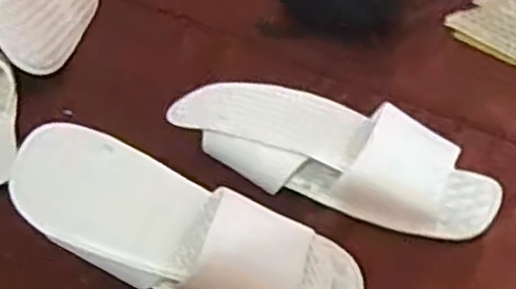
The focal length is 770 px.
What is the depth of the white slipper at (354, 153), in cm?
62.5
